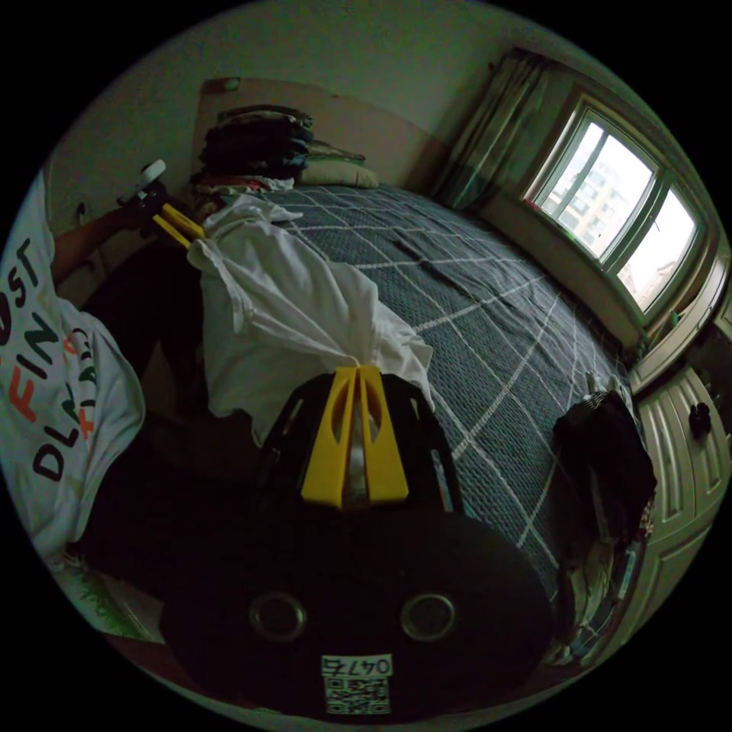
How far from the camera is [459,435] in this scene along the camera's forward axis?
0.359m

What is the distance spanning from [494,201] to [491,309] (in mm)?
2301

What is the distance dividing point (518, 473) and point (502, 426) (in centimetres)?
10.9

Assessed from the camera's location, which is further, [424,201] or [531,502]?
[424,201]

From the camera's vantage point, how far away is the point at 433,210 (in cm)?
138.9

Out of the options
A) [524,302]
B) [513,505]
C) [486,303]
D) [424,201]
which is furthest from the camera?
[424,201]

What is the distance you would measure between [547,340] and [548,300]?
0.736 m

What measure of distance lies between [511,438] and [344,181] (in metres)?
1.561

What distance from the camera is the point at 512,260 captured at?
4.408 ft

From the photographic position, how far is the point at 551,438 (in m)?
0.438

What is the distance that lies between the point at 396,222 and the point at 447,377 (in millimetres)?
847

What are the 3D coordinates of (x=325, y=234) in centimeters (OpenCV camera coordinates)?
(-13.5, -42.8, 58.9)

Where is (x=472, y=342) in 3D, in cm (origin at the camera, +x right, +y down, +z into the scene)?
(27.9, -7.5, 53.4)

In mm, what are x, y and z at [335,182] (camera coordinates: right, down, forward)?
(-204, -1163, 1017)

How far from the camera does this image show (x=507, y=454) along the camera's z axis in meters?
0.368

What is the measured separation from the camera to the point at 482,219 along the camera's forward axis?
6.510 feet

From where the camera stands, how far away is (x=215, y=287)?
0.370 metres

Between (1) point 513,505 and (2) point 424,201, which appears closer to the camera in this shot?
(1) point 513,505

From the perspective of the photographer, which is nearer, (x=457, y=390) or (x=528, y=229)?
(x=457, y=390)

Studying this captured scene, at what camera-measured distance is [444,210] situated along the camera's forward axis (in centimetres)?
164.1

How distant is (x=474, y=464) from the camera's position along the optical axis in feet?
1.097

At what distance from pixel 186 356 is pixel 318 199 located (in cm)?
87.5

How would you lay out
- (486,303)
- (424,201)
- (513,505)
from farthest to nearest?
(424,201)
(486,303)
(513,505)
